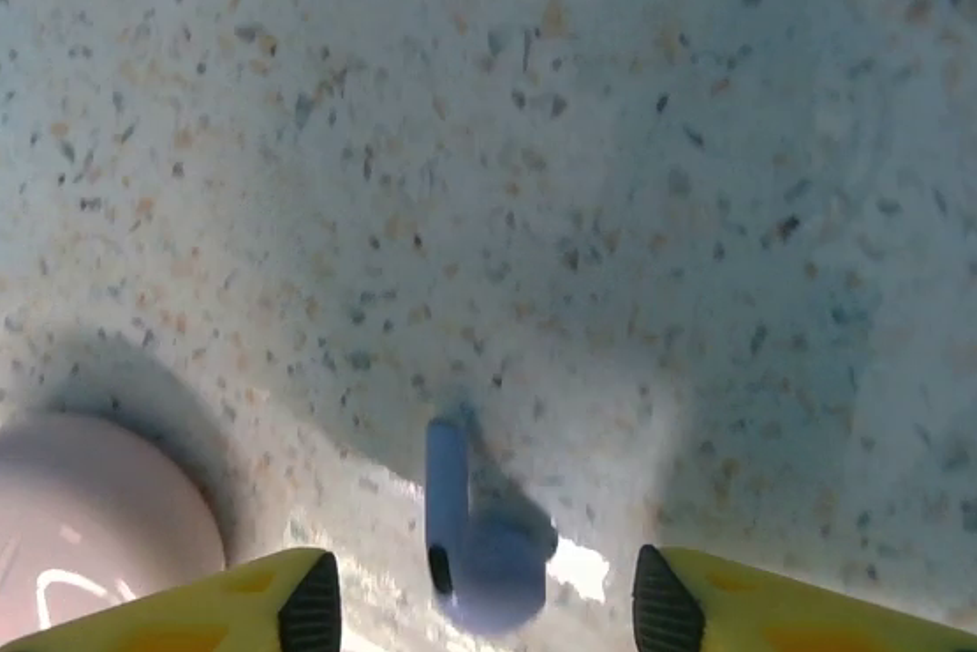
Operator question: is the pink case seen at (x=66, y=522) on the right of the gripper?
no

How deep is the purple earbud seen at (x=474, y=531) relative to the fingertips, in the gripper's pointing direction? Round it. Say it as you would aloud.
one centimetre

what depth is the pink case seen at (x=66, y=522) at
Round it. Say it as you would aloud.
ten centimetres

